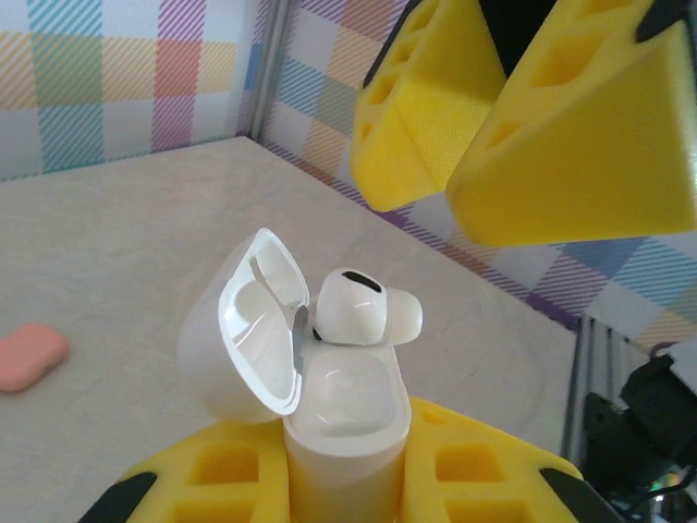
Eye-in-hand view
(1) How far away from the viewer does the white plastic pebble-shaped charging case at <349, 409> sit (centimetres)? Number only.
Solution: 6.9
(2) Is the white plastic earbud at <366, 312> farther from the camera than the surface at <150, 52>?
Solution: no
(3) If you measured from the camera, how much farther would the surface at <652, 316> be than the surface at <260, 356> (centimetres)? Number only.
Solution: 62.0
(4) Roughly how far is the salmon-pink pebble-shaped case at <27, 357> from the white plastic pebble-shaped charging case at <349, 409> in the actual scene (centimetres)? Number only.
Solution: 36.8
